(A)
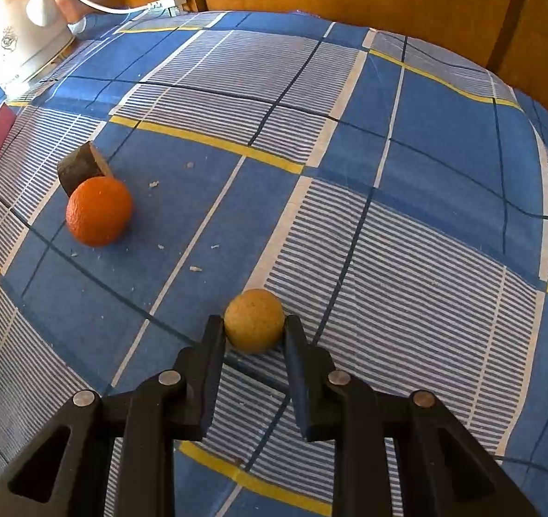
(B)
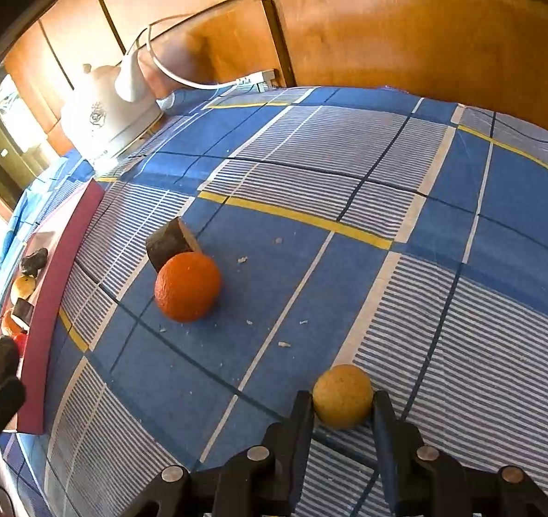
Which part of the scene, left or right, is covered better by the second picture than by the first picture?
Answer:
left
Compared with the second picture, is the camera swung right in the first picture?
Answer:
yes
